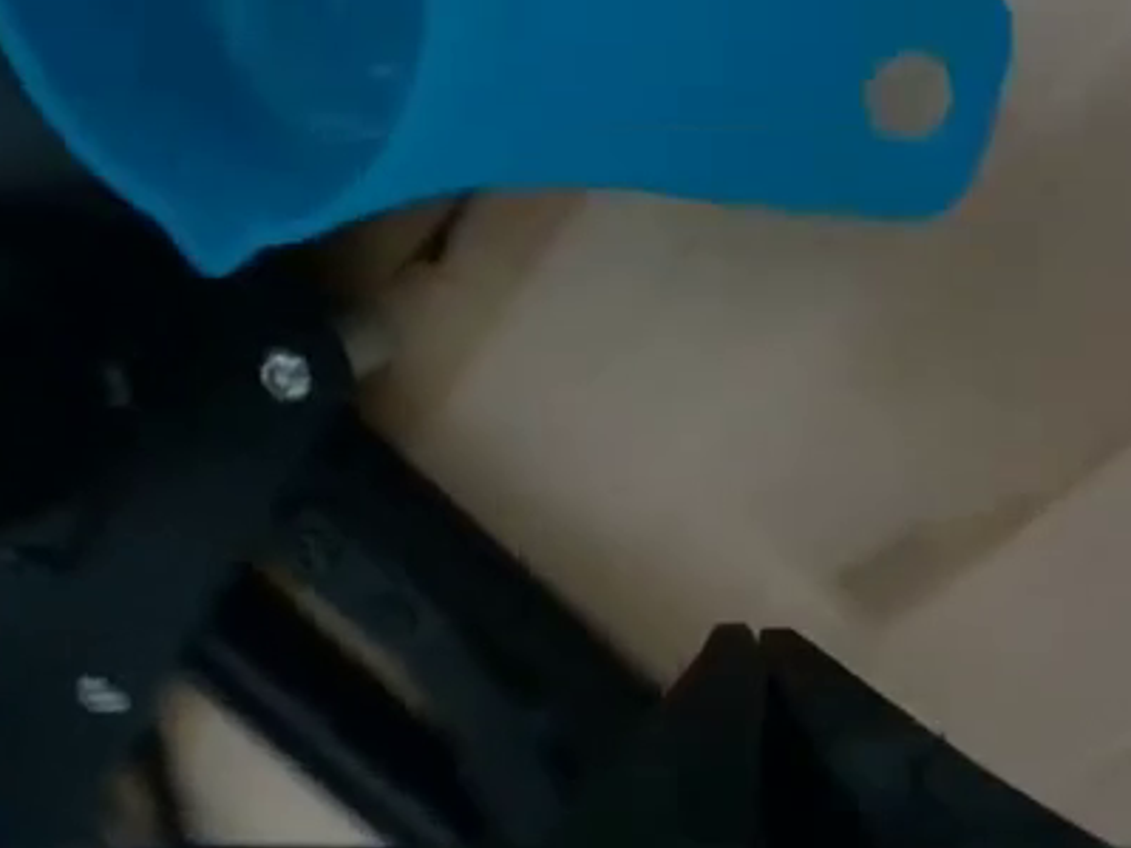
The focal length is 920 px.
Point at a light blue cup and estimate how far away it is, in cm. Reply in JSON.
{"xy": [480, 97], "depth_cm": 11.5}
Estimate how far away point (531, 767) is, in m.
0.184
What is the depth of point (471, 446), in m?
0.188
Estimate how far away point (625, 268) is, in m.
0.162
